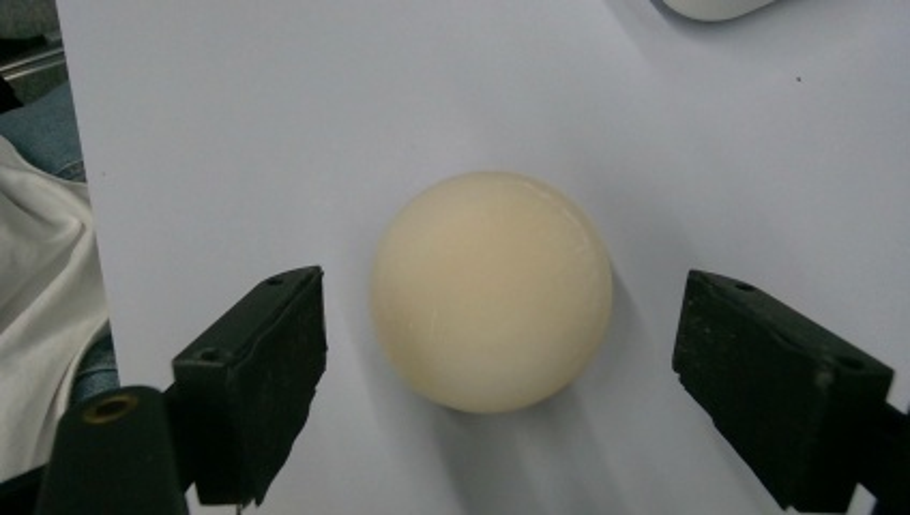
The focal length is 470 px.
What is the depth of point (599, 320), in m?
0.119
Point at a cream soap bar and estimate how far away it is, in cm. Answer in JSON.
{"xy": [492, 290], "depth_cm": 11.4}
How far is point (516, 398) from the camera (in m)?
0.116
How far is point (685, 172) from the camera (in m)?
0.162
